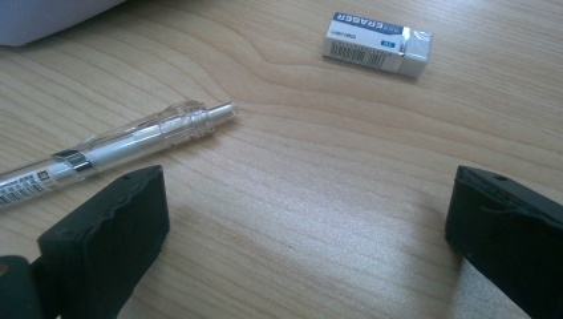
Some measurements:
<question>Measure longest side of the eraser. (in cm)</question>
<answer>approximately 4.3 cm</answer>
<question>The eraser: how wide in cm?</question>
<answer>approximately 2.0 cm</answer>
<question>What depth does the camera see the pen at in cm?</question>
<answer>approximately 10.1 cm</answer>
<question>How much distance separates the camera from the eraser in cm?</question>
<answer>approximately 12.1 cm</answer>
